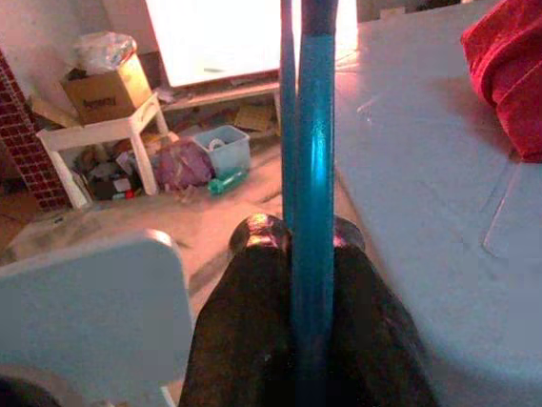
Is the surface at (456, 182) more than 0.08 meters from where the picture was taken? True or false? True.
camera to the surface at (512, 389) distance pls
(Unit: m) Roughly is fine. 0.09 meters.
I'd like the distance from the camera to the surface at (314, 64). (Unit: m) Roughly is fine. 0.07 meters.
Depth of the surface at (510, 127) from the viewer, in m? Roughly is fine. 0.19 meters.
Next, the distance between the surface at (456, 182) and the surface at (130, 382). (Unit: m) Roughly is fine. 0.40 meters.
